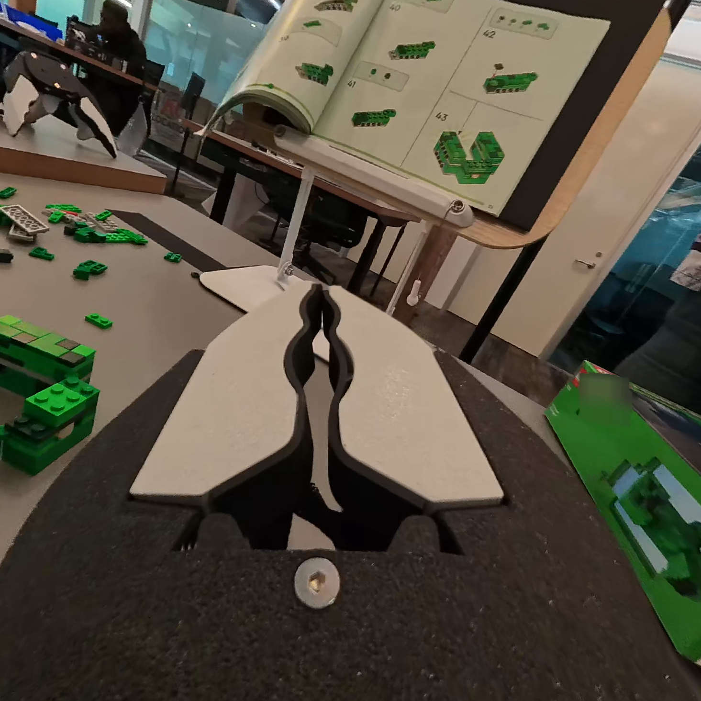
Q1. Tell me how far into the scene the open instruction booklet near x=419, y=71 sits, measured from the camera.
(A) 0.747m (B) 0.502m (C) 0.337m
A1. (C)

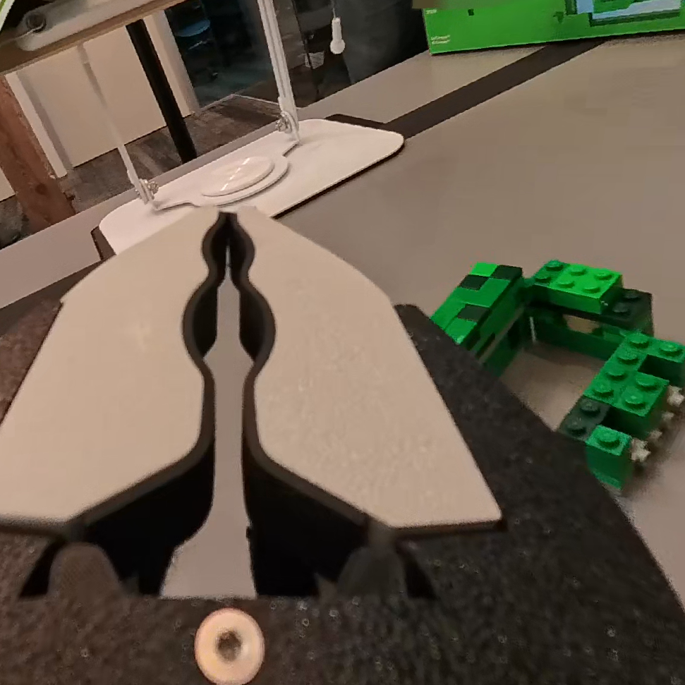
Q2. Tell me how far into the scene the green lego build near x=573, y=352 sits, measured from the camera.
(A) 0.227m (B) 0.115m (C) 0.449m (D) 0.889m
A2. (A)

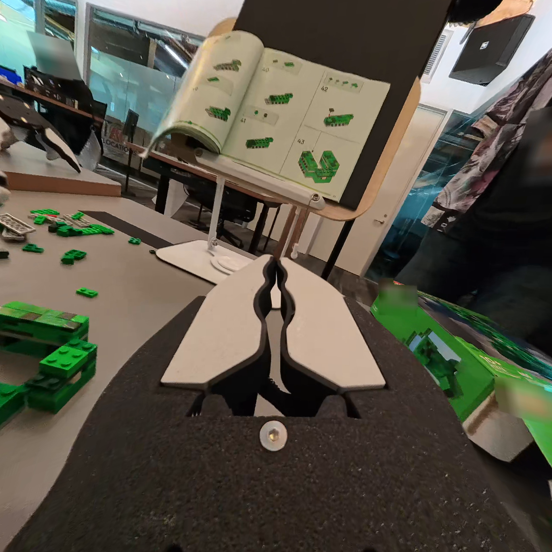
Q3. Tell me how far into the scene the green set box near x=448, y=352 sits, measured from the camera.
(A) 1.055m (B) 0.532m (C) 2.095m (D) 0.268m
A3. (D)

